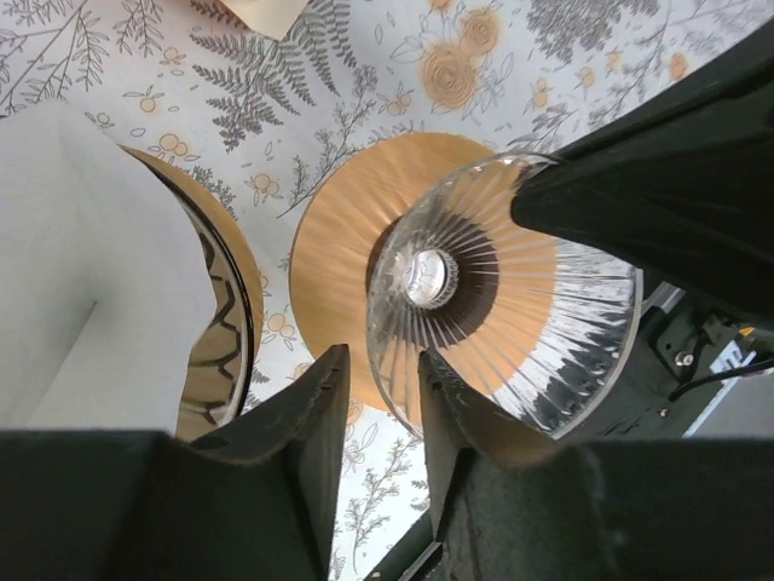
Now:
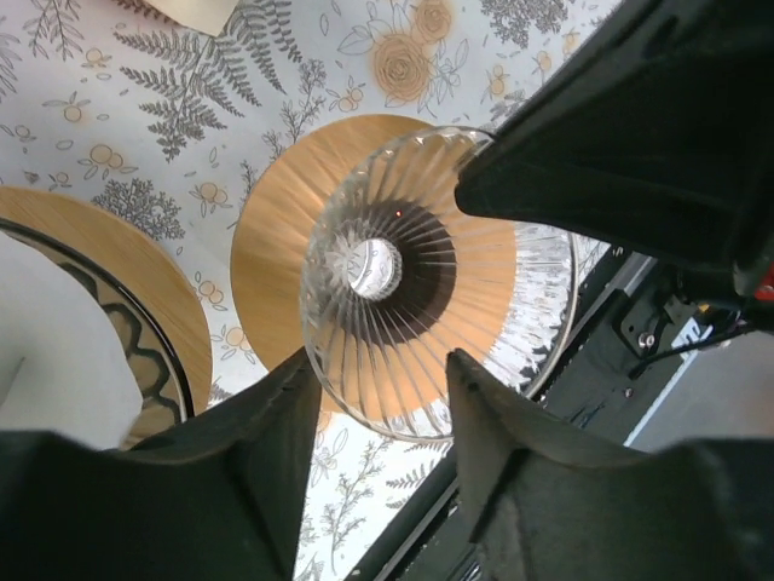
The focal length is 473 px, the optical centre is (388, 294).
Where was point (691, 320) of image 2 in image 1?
[732, 343]
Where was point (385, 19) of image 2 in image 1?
[436, 31]
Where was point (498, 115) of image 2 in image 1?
[541, 126]
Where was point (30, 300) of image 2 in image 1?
[133, 206]
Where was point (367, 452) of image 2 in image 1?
[394, 449]
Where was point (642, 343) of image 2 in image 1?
[680, 362]
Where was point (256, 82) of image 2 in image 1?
[313, 84]
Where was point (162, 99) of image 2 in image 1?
[227, 95]
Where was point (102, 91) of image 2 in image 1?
[175, 85]
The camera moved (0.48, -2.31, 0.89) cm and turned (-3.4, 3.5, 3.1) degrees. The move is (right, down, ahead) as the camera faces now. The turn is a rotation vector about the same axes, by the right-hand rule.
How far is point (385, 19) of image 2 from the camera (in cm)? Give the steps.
Same point in image 1: (436, 31)
Lens distortion: small
With the camera's turn undone = (436, 31) rotated by (3.4, -3.5, -3.1) degrees = (393, -8)
Parallax in y = -8 - 19 = -27 px
Pixels from centre = -8 - 294 = -302 px
Depth = (focal length × move down - pixels from centre × move ahead) / parallax = (473 × (-2.31) - (-302) × 0.89) / (-27) = (-1092.63 - (-268.78)) / (-27) = -823.85 / (-27) = 30.5 cm
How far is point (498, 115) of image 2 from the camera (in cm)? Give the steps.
Same point in image 1: (541, 126)
Lens distortion: small
With the camera's turn undone = (541, 126) rotated by (3.4, -3.5, -3.1) degrees = (503, 90)
Parallax in y = 90 - 115 = -25 px
Pixels from centre = 90 - 294 = -204 px
Depth = (focal length × move down - pixels from centre × move ahead) / parallax = (473 × (-2.31) - (-204) × 0.89) / (-25) = (-1092.63 - (-181.56)) / (-25) = -911.07 / (-25) = 36.4 cm
